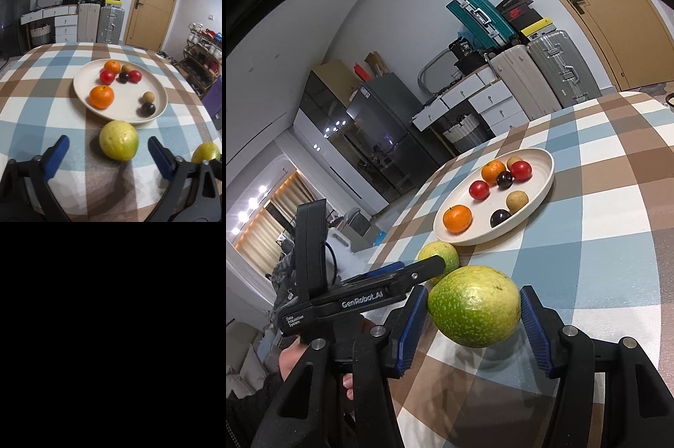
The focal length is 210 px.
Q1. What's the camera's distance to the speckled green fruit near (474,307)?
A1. Approximately 95 mm

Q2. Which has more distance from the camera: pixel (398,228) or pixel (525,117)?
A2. Pixel (525,117)

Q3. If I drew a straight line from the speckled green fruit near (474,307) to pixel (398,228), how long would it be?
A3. Approximately 474 mm

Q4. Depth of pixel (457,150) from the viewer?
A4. Approximately 2153 mm

